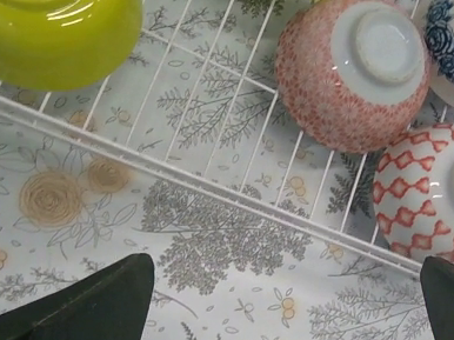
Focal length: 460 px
Question: Laying a cloth over one half of the frame, right or left, which half leaves the pink-patterned bowl at column 353, row 65 covered?
Answer: right

Question: With x growing to the right, is centre_x minus the pink-patterned bowl at column 353, row 65's x less than zero?
Answer: yes

